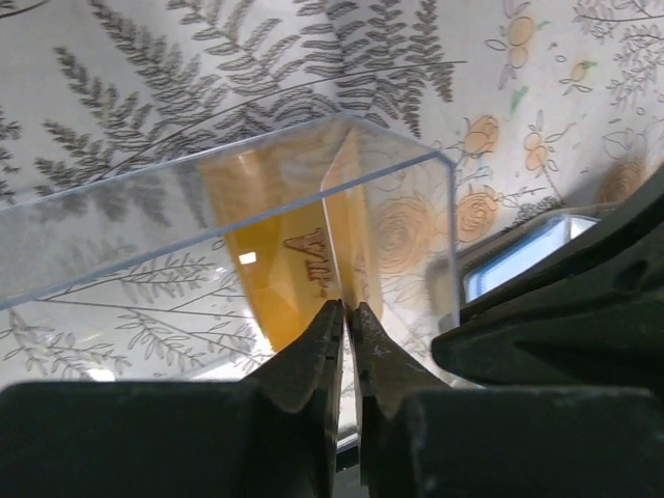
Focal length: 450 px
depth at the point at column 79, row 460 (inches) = 1.2
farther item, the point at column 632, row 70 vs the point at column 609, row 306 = point at column 632, row 70
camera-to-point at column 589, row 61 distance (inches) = 7.9
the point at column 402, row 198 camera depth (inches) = 7.6
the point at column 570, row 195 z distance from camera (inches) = 9.3
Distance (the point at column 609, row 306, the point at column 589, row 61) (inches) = 6.1
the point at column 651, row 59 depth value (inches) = 8.5
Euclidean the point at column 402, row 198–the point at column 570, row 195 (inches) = 4.2
